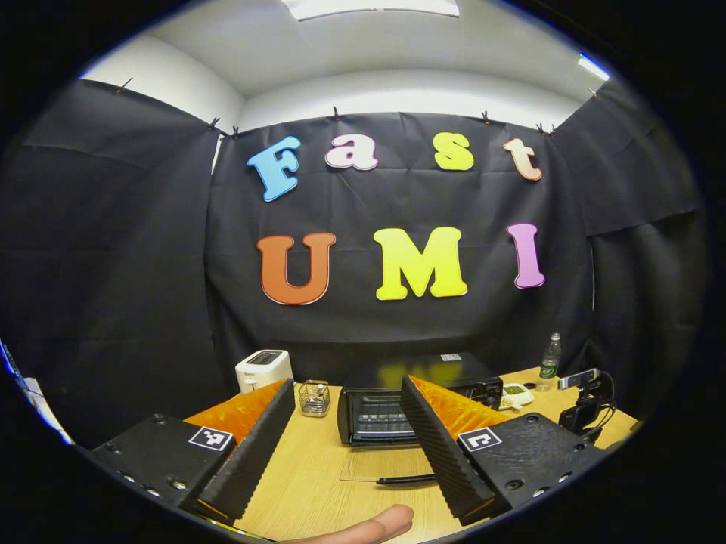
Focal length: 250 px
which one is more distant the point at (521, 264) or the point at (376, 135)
point at (376, 135)
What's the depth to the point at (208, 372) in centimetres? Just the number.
74.7
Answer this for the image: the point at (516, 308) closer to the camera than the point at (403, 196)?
Yep.
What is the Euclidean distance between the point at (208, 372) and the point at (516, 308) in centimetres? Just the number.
124.1
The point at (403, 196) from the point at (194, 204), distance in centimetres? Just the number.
85.7
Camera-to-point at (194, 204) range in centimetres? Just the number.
78.0
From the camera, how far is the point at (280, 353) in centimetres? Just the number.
70.3
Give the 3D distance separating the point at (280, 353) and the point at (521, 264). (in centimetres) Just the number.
93.9
